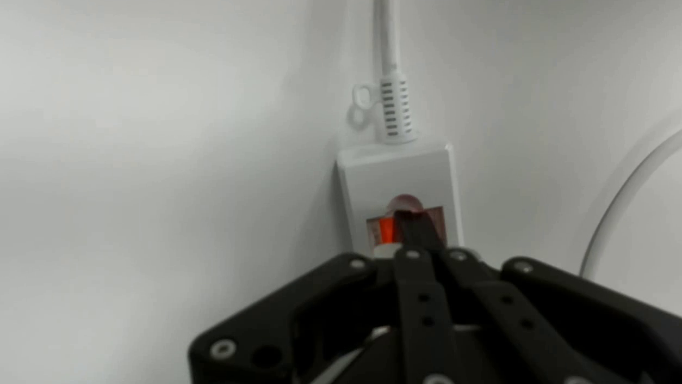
From where this photo was taken, how far away is the spot at (509, 48)? Answer: 0.195 meters
Can you tell how far the spot at (450, 250) is from the camera? Answer: 0.130 meters
Do you think the spot at (359, 60) or the spot at (403, 229) is closer to the camera? Answer: The spot at (403, 229)
What is the true 3D distance from the spot at (450, 250) to the spot at (508, 228)? Answer: 0.105 meters
How far off is the spot at (508, 228) from whoever took this picture? Answer: 0.219 meters
What distance is the spot at (47, 255) from the camera at? Answer: 0.221 meters
Tell me the distance from the viewpoint to the spot at (134, 49). Answer: 0.194 meters
